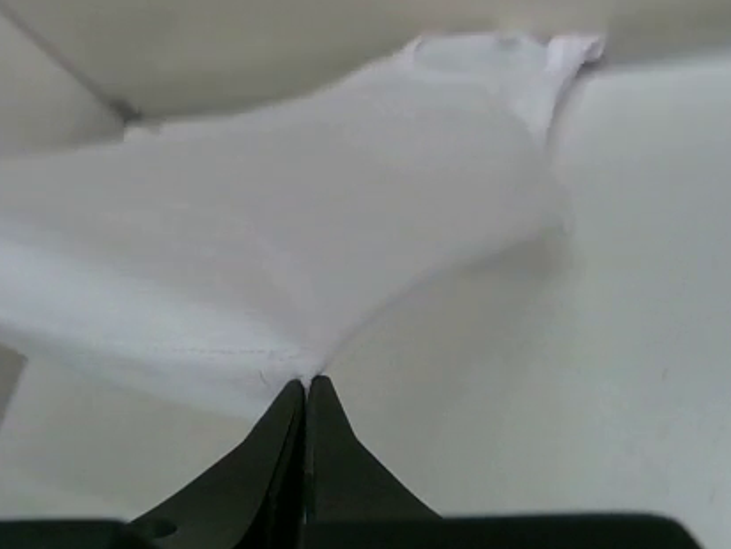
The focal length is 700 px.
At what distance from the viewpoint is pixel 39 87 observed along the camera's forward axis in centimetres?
89.3

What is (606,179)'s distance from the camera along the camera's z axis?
566mm

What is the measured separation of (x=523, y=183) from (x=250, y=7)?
0.345 m

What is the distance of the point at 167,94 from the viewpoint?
92.9 centimetres

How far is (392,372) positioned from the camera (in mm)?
574

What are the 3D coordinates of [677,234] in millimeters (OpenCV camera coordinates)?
(228, -29, 521)

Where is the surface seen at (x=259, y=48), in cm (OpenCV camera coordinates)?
(-11.9, -25.2, 78.3)

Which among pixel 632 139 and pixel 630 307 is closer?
pixel 630 307

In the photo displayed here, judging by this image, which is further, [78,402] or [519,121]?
[78,402]

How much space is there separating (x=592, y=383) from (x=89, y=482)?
484mm

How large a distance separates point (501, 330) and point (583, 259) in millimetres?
82

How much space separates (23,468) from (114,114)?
1.710ft

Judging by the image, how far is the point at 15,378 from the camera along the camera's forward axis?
0.817m

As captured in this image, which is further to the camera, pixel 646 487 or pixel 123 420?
pixel 123 420

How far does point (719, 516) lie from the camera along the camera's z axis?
0.429m

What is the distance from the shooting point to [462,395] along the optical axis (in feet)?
1.765

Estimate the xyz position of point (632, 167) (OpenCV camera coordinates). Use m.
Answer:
(0.210, -0.084, 0.561)

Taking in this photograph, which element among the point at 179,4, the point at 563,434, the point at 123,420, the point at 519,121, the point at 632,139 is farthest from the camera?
the point at 179,4

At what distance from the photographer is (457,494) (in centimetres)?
50.6

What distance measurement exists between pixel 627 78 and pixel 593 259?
170mm

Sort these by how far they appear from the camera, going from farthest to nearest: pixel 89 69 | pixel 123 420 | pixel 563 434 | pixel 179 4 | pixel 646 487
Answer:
pixel 89 69 → pixel 179 4 → pixel 123 420 → pixel 563 434 → pixel 646 487

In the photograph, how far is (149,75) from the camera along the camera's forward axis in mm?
894
